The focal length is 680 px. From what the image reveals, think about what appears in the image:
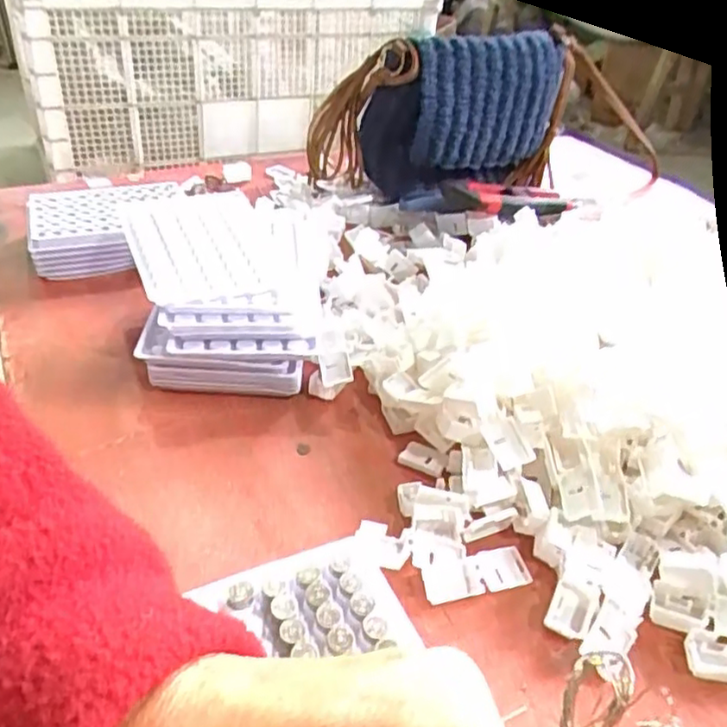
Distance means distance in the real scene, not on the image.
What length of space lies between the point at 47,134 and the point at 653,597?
1.56 metres

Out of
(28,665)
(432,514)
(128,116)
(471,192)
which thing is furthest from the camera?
(128,116)

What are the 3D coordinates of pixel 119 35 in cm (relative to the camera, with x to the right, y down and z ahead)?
(-46.9, -63.0, 129.9)

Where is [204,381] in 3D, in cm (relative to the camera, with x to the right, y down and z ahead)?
(-9.9, 1.1, 42.0)

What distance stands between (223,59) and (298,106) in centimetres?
20.7

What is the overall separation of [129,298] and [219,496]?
0.21 m

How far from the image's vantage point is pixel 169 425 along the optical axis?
1.318ft

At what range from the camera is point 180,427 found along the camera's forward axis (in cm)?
40.0

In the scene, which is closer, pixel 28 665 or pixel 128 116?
pixel 28 665

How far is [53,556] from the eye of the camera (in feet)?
0.51

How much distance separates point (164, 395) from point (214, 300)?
2.67 inches

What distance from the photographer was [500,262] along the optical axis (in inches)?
18.96

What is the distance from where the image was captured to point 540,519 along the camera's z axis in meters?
0.34

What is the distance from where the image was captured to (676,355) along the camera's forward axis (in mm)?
500

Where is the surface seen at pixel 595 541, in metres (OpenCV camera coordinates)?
(0.118, 0.091, 0.344)

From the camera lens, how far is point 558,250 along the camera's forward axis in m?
0.50

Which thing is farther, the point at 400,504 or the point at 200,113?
the point at 200,113

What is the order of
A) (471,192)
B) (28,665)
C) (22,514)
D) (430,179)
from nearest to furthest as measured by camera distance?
(28,665) → (22,514) → (471,192) → (430,179)

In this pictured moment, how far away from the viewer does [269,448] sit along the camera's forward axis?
1.279 ft

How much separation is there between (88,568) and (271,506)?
203 mm

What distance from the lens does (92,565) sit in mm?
161

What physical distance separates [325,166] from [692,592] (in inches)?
20.46

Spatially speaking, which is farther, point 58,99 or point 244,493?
point 58,99
